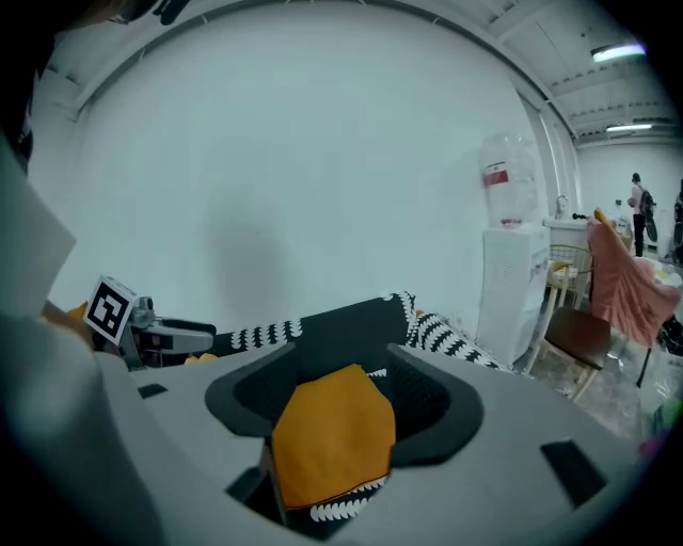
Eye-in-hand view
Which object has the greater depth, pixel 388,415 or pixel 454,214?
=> pixel 454,214
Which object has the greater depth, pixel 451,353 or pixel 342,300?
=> pixel 342,300
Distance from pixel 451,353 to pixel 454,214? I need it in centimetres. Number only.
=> 59.9
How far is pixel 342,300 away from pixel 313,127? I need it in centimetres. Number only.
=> 69.2
